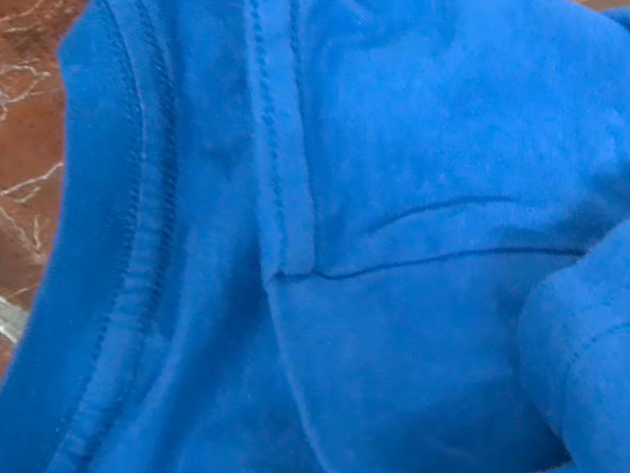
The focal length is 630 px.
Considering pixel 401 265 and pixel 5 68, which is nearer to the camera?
pixel 401 265

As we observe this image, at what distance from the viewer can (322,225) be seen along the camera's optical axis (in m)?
0.153

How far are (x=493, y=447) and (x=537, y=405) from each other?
14mm

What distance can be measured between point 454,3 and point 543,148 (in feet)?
0.136

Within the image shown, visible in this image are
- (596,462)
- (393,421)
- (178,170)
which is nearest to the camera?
(596,462)

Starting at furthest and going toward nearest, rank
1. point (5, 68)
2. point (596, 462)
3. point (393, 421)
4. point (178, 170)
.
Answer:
1. point (5, 68)
2. point (178, 170)
3. point (393, 421)
4. point (596, 462)

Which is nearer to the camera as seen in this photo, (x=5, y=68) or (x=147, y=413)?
(x=147, y=413)

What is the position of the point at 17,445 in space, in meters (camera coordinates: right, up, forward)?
(-0.059, -0.041, 0.157)

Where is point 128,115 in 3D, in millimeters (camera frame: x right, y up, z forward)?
(-42, 28, 171)

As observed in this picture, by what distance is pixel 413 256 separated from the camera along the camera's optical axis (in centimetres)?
15.5

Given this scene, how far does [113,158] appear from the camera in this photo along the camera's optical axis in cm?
16.9

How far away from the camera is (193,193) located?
0.551ft

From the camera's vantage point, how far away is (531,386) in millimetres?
138

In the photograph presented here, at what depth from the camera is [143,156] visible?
169 millimetres

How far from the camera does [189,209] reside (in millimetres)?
167

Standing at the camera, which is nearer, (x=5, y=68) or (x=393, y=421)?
(x=393, y=421)

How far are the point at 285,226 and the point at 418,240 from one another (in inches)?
1.27

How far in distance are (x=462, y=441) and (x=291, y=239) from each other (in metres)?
0.059

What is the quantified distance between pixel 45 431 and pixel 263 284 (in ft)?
0.182

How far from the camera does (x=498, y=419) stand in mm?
144

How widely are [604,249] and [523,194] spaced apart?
0.090ft

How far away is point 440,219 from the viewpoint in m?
0.155

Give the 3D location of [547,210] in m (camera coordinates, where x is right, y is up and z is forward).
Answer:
(0.060, 0.006, 0.153)
